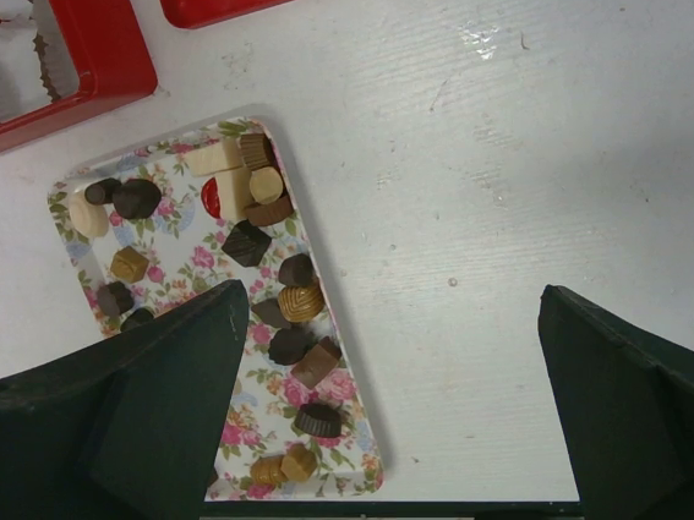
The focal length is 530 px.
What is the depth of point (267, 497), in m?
0.438
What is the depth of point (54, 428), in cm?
6.6
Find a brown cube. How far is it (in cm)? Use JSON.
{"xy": [130, 263], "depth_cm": 40.9}
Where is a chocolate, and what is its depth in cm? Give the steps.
Pixel: (245, 245)
Opposite edges: (230, 234), (263, 256)
Size in the image = √((263 − 230)² + (256 − 234)²) = 40 px
Actual size ≈ 2.7 cm
Distance from the camera = focal length × actual size / size in the image = 530 × 2.7 / 40 = 35.8 cm
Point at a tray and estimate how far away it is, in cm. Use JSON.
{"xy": [180, 235], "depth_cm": 40.4}
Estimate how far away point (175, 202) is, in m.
0.398
